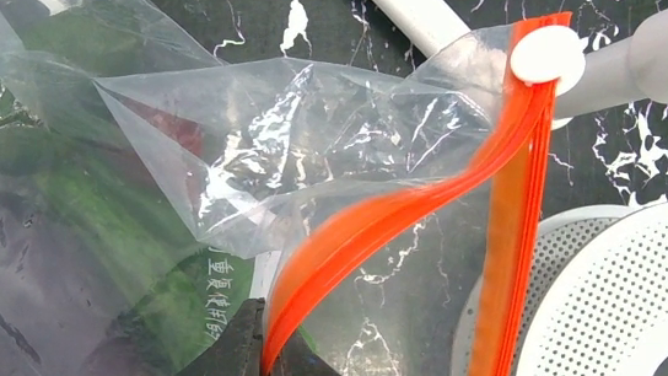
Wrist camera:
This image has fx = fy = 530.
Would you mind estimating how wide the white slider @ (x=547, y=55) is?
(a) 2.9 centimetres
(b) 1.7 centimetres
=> (b) 1.7 centimetres
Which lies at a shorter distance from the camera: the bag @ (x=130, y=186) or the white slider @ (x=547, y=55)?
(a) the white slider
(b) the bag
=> (a) the white slider
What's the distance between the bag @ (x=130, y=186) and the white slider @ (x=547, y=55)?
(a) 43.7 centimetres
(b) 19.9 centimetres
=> (b) 19.9 centimetres
